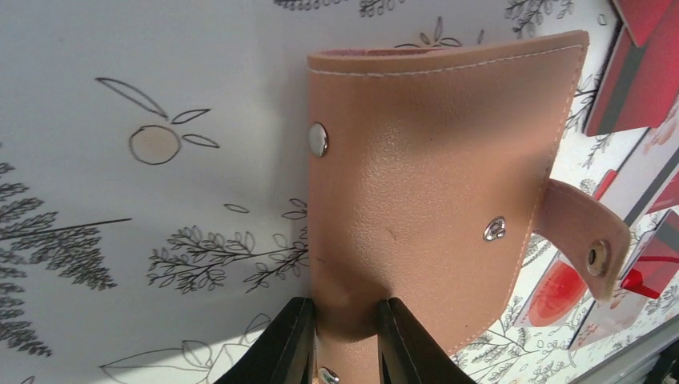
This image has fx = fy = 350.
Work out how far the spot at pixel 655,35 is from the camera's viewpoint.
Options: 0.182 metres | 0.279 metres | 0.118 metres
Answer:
0.118 metres
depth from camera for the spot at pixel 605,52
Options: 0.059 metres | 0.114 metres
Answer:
0.114 metres
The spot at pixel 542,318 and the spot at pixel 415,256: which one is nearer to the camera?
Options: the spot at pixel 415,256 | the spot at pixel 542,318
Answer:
the spot at pixel 415,256
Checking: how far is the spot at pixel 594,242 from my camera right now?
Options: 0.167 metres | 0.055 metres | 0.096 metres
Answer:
0.096 metres
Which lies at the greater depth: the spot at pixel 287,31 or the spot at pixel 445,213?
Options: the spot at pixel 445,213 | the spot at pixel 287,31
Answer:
the spot at pixel 445,213
